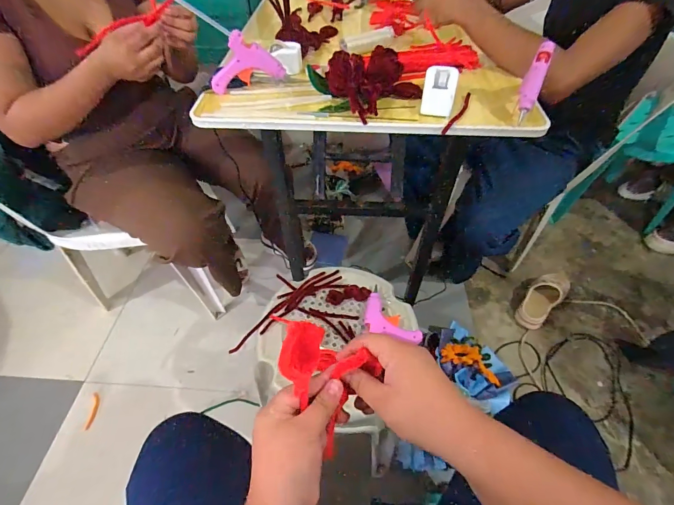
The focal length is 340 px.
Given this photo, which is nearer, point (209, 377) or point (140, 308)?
point (209, 377)

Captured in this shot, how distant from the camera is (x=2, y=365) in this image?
1122 millimetres

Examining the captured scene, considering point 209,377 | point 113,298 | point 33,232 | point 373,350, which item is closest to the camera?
point 373,350

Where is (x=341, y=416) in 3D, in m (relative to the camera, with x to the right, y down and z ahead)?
(0.005, 0.154, 0.319)

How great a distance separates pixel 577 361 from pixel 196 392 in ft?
3.825

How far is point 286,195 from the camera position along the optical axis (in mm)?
951

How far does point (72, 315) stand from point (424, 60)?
4.518ft

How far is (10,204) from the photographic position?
30.96 inches

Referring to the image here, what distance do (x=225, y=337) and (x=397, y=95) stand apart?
85.3 cm

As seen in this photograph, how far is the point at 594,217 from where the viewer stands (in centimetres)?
146.9

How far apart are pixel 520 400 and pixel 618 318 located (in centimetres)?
87.8

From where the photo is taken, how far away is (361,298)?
0.689m

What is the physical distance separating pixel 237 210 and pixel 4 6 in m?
0.816

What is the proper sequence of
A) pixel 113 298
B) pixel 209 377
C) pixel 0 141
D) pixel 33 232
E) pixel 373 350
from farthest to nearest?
pixel 113 298 > pixel 209 377 > pixel 33 232 > pixel 0 141 > pixel 373 350

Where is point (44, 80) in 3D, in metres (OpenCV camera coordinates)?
(-0.579, -0.340, 0.674)

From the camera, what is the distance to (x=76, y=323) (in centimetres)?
121.6

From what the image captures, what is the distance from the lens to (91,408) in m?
0.952

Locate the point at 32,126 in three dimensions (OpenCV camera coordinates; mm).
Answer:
(-616, -254, 687)

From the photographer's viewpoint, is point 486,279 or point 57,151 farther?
point 486,279

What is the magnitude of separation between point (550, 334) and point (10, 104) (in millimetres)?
1491

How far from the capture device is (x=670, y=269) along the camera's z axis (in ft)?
4.105

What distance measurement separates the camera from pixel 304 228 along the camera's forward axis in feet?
4.224

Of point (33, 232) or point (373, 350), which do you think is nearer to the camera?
point (373, 350)
